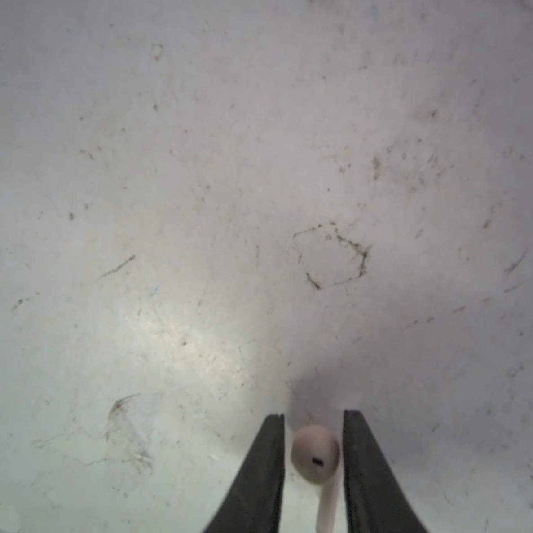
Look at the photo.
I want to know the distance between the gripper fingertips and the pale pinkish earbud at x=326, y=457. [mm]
9 mm
